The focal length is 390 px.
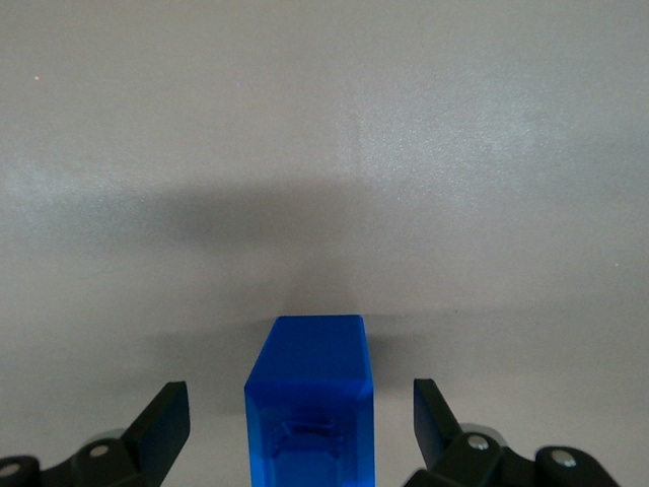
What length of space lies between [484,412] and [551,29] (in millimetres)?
195

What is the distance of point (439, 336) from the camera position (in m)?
0.205

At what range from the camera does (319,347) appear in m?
0.167

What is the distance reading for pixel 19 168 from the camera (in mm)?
197

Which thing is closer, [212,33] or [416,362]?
[212,33]

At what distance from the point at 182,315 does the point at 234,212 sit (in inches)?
2.46

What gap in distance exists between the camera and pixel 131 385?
0.215 meters

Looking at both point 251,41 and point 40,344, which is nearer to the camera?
point 251,41

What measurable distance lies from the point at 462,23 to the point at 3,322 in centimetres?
28.2

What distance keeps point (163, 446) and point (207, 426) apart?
0.108m

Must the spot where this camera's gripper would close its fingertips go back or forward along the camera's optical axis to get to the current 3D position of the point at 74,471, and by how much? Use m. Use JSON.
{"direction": "back", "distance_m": 0.065}

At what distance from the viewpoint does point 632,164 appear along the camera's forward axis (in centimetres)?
18.9

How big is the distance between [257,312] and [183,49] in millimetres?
135

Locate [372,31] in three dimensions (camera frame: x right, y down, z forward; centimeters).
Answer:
(2.0, -10.0, 18.2)

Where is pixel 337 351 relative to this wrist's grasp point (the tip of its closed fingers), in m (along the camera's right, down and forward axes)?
(0.013, -0.008, 0.009)

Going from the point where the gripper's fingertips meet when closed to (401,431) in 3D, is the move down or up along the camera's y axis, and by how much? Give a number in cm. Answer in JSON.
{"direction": "down", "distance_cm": 5.0}

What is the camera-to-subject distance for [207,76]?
0.187m

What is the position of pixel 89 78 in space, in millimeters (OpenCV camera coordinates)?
(-117, -81, 189)

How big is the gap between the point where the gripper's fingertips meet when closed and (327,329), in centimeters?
3.7

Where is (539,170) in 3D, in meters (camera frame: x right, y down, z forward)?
(0.103, -0.036, 0.190)

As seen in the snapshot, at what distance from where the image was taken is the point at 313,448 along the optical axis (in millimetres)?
133

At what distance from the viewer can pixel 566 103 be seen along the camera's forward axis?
0.185 metres

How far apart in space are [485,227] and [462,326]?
5.3cm

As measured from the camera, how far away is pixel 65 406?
0.218 m
